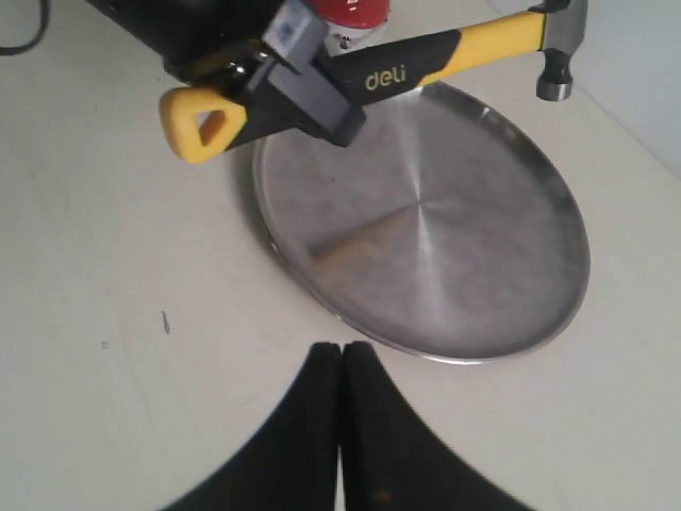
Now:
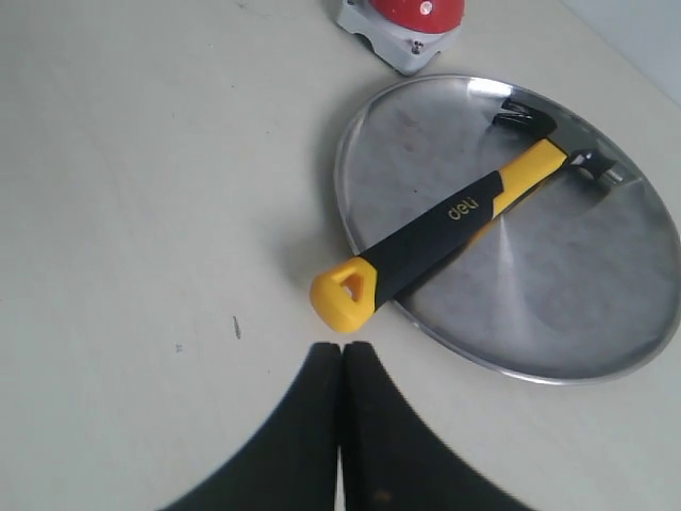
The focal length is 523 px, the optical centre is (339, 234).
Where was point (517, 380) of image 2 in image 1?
[435, 362]
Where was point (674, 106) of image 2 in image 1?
[580, 98]
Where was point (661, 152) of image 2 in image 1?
[568, 141]
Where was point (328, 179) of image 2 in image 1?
[248, 173]
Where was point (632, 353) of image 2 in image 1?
[539, 331]
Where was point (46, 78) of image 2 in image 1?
out of view
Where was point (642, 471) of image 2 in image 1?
[550, 441]
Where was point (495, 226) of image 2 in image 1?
[413, 215]
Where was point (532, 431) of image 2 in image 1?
[449, 410]
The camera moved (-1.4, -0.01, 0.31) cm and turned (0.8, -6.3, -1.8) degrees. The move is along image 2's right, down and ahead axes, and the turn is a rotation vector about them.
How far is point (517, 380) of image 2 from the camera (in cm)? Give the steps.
In image 1: (435, 362)
Lens distortion: small
With the camera's turn undone = (435, 362) rotated by (-0.8, 6.3, 1.8) degrees = (492, 377)
Shift in x = 492 - 517 = -25 px
Pixels from centre = 492 - 339 = 153 px
Depth = (focal length · move right - pixels from centre · move ahead) / shift = (523 · (-1.4) - 153 · 0.31) / (-25) = (-732.2 - 47.43) / (-25) = -779.63 / (-25) = 31.2 cm
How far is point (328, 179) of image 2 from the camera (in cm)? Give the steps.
In image 1: (248, 173)
Lens distortion: small
With the camera's turn undone = (248, 173) rotated by (-0.8, 6.3, 1.8) degrees = (308, 179)
Shift in x = 308 - 328 = -20 px
Pixels from centre = 308 - 339 = -31 px
Depth = (focal length · move right - pixels from centre · move ahead) / shift = (523 · (-1.4) - (-31) · 0.31) / (-20) = (-732.2 - (-9.61)) / (-20) = -722.59 / (-20) = 36.1 cm
